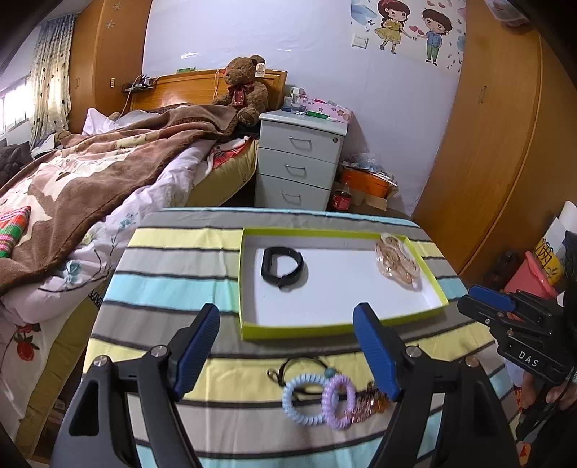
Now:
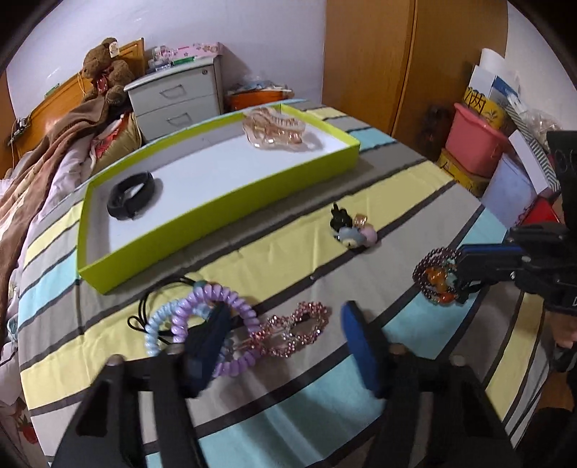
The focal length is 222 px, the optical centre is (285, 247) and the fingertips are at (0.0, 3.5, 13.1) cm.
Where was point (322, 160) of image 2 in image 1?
[423, 313]
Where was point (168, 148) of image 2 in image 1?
[316, 237]
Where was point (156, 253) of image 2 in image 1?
[304, 335]
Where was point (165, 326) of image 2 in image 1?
[296, 385]
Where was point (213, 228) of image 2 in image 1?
[343, 332]
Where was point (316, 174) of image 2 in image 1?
[414, 319]
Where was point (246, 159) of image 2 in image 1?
[372, 280]
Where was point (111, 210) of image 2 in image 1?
[265, 274]
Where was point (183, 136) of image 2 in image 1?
[331, 234]
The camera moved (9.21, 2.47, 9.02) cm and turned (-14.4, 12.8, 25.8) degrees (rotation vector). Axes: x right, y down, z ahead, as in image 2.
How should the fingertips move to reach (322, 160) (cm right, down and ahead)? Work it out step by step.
Same point in image 1: (423, 313)
Lens distortion: too large to triangulate
Depth by eye ≈ 18.2 cm
Right of the camera ≈ 3.3 cm
Down from the camera ≈ -7.7 cm
Offset = (right, down, depth) − fingertips = (3.3, -7.7, 18.2) − (0.0, 3.5, 13.1) = (3.3, -11.2, 5.1) cm
Between the fingers? no
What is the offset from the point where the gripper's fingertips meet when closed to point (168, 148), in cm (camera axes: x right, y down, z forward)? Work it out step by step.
Same point in image 1: (316, 237)
Lens distortion: too large to triangulate
Depth by eye ≈ 22.5 cm
Right of the camera ≈ -14.2 cm
Down from the camera ≈ -12.2 cm
Offset = (right, down, depth) − fingertips = (-14.2, -12.2, 22.5) − (0.0, 3.5, 13.1) = (-14.2, -15.7, 9.4) cm
Between the fingers? no
